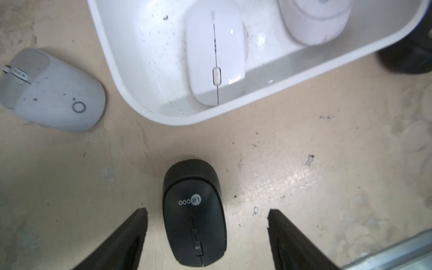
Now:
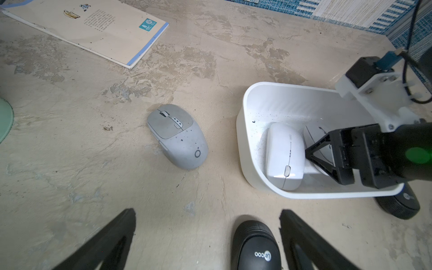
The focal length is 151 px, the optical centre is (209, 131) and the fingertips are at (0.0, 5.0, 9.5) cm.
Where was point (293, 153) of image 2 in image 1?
[221, 43]
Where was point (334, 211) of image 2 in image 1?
[307, 104]
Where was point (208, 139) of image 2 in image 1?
[106, 77]
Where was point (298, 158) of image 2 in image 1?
[233, 46]
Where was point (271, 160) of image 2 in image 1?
[191, 70]
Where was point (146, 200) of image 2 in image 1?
[54, 184]
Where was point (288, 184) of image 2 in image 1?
[225, 95]
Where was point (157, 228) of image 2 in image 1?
[77, 207]
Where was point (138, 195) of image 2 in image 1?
[43, 181]
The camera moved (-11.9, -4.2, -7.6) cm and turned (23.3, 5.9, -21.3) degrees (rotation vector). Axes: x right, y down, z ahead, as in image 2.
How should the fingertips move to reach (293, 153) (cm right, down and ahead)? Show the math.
Match in image 1: (221, 43)
Lens distortion: small
Corrected for the turn = (221, 43) rotated by (-23.3, -5.9, 21.3) degrees = (222, 118)
Parallax in x = 222 − 293 = -71 px
Pixels from centre = 222 − 209 = 13 px
Depth = (focal length × move right − pixels from centre × move ahead) ÷ parallax = (151 × (-11.9) − 13 × (-7.6)) ÷ (-71) = (-1796.9 − (-98.8)) ÷ (-71) = -1698.1 ÷ (-71) = 23.9 cm
Right of the camera = (x − centre x) × depth ÷ focal length = (293 − 209) × 23.9 ÷ 151 = 13.3 cm
Down from the camera = (y − centre y) × depth ÷ focal length = (153 − 131) × 23.9 ÷ 151 = 3.5 cm
Offset = (right, down, depth) − fingertips = (13.3, 3.5, 23.9) − (0.0, 5.0, 9.5) = (13.3, -1.5, 14.4) cm
Is that point where the fingertips would close? no
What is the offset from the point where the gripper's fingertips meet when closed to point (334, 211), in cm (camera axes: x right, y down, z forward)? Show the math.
Match in image 1: (307, 104)
Lens distortion: small
Corrected for the turn = (307, 104) rotated by (-23.3, -5.9, 21.3) degrees = (283, 200)
Parallax in x = 283 − 334 = -51 px
Pixels from centre = 283 − 209 = 74 px
Depth = (focal length × move right − pixels from centre × move ahead) ÷ parallax = (151 × (-11.9) − 74 × (-7.6)) ÷ (-51) = (-1796.9 − (-562.4)) ÷ (-51) = -1234.5 ÷ (-51) = 24.2 cm
Right of the camera ≈ 20.1 cm
Down from the camera ≈ 12.1 cm
Offset = (right, down, depth) − fingertips = (20.1, 12.1, 24.2) − (0.0, 5.0, 9.5) = (20.1, 7.1, 14.7) cm
Is that point where the fingertips would close? no
